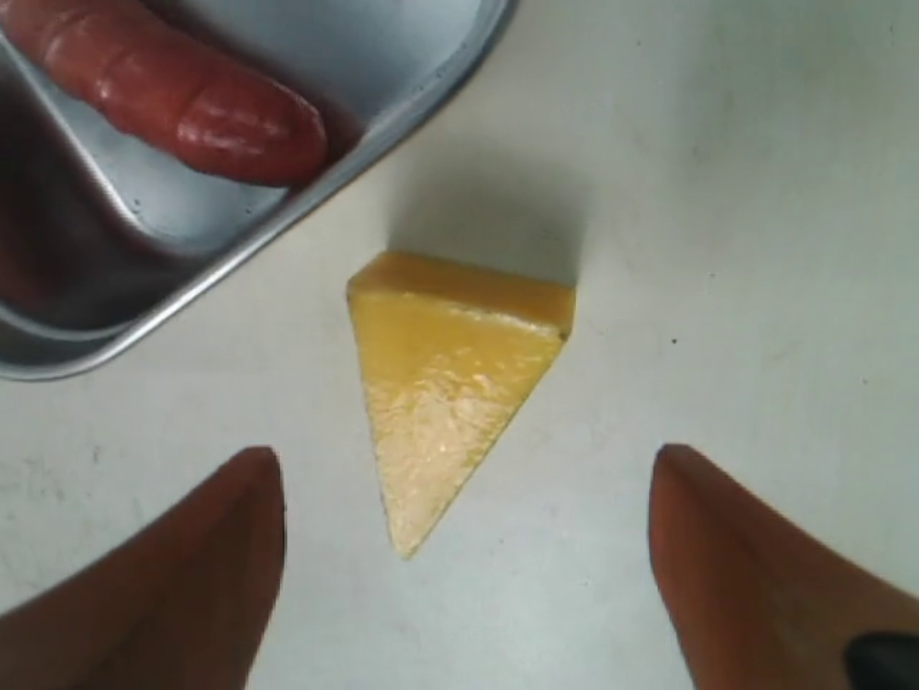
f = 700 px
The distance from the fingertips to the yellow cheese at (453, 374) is 3.6 cm.
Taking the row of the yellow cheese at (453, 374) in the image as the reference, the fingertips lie below it.
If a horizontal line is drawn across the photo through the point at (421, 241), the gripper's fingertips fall below it.
